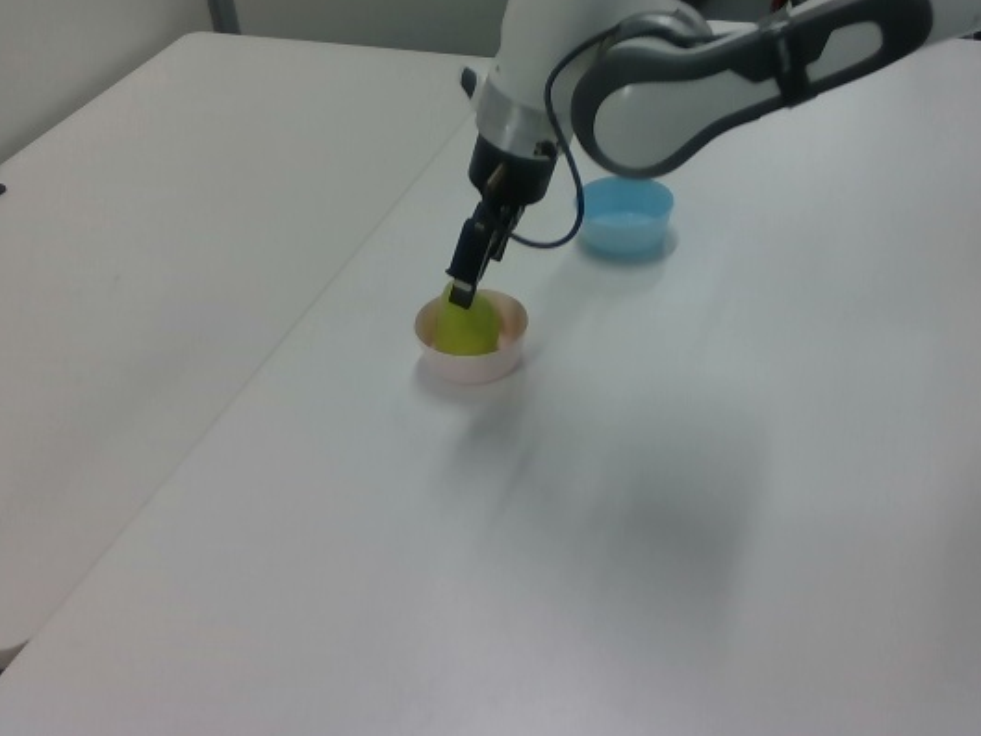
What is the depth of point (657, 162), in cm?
84.5
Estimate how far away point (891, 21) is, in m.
0.78
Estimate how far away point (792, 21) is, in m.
0.79
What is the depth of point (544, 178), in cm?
99.8
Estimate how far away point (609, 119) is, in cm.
83.0
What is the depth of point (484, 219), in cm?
100.3
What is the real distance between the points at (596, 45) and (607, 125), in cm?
10.9
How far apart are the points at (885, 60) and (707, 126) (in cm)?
13.0
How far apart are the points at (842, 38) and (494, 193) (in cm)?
33.1
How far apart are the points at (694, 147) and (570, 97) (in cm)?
13.9
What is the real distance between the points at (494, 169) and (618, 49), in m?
0.18
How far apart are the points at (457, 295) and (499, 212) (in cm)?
9.3
